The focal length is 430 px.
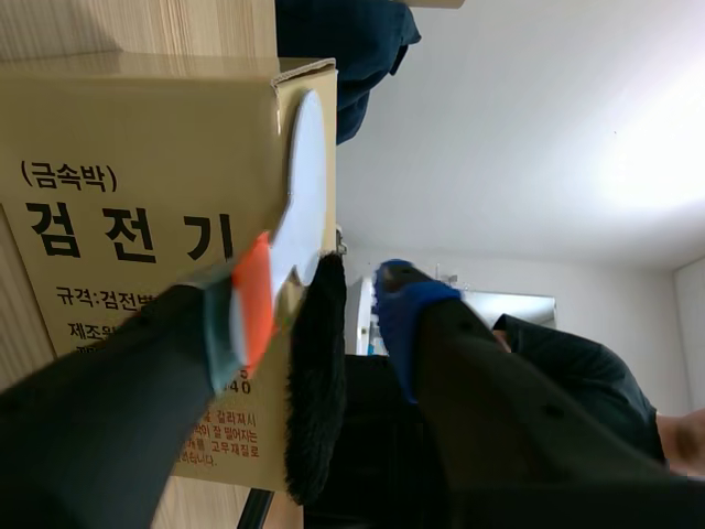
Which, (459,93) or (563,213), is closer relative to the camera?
(459,93)

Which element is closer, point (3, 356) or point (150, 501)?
point (150, 501)

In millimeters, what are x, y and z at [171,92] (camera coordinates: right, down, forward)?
(-52, -47, 119)

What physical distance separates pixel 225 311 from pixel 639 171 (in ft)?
6.095

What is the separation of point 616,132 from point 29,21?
1598mm

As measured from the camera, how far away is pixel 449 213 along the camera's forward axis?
2104 mm

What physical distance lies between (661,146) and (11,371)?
1.753 metres

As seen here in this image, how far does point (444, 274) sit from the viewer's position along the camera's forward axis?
8.593ft

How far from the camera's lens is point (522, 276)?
2548 millimetres

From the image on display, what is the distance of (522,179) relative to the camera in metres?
1.736

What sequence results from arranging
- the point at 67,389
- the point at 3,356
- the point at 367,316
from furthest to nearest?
the point at 367,316
the point at 3,356
the point at 67,389

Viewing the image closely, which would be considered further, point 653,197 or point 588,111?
point 653,197

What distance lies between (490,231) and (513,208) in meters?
0.275

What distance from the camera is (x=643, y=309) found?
2.402m

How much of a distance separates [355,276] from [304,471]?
8.284 ft

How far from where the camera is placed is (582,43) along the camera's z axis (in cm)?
108.3

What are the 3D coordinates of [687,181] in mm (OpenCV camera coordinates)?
(1231, -303, 1594)

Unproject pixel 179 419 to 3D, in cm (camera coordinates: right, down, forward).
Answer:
(-3.3, 2.9, 7.8)

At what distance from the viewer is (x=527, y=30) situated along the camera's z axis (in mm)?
1067

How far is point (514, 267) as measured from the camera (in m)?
2.564

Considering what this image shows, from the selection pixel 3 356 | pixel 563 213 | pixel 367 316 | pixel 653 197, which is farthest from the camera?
pixel 367 316

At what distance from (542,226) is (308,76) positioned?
7.092 ft

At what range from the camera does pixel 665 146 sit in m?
1.418
